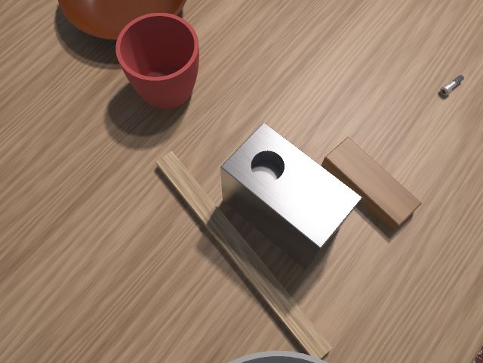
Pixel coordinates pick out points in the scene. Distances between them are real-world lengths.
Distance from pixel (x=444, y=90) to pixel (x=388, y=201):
11.2 centimetres
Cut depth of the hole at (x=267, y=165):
1.3 centimetres
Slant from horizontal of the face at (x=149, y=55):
77°
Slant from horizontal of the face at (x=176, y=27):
87°
